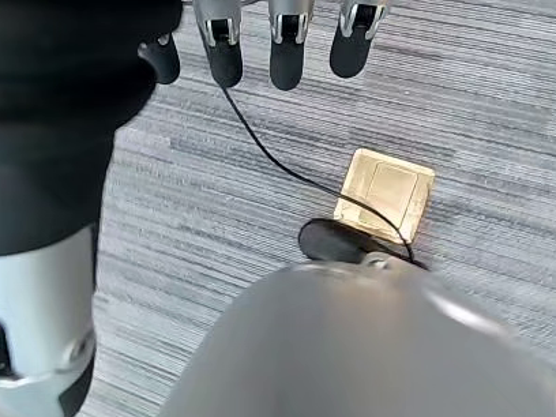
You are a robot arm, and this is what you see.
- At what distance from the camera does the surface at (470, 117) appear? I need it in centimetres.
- 56.8 cm
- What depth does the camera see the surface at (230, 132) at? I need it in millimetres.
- 613 mm
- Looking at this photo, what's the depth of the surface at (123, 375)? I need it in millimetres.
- 665 mm
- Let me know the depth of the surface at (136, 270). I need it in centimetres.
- 64.9 cm
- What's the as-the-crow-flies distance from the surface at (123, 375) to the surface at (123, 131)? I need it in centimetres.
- 37.6 cm
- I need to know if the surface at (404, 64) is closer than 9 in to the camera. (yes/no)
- no
